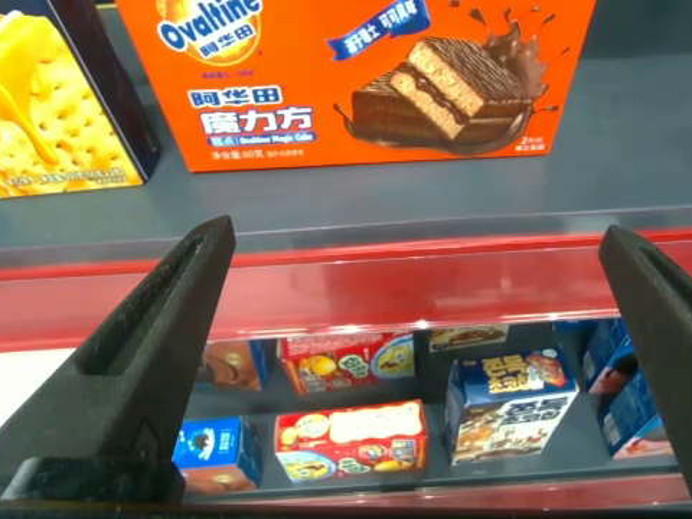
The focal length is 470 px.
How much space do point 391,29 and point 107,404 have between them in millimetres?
163

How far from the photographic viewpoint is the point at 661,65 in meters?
0.269

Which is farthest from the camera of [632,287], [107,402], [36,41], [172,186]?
[172,186]

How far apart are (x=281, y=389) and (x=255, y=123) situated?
439mm

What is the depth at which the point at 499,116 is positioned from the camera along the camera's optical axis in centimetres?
21.0

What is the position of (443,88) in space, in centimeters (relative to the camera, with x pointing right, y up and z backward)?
(4.2, 7.3, -20.1)

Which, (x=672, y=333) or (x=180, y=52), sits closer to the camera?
(x=672, y=333)

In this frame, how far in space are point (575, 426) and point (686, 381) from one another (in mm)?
501

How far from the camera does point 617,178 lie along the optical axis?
0.218m

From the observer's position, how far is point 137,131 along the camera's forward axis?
0.227 metres

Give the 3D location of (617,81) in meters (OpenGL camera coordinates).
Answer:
(0.157, 0.103, -0.262)

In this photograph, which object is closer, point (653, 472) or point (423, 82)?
point (423, 82)

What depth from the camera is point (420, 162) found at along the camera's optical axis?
0.231 m

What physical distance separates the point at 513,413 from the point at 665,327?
366 millimetres

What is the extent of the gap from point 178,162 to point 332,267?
103mm

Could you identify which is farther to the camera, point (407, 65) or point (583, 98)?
point (583, 98)

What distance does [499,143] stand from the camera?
221 millimetres

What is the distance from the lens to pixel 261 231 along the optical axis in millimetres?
209

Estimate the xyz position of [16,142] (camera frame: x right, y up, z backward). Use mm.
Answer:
(-142, 51, -214)

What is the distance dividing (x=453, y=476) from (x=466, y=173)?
0.390 meters

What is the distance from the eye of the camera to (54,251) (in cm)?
21.3

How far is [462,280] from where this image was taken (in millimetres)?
201

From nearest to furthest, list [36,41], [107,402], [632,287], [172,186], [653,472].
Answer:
[107,402], [632,287], [36,41], [172,186], [653,472]
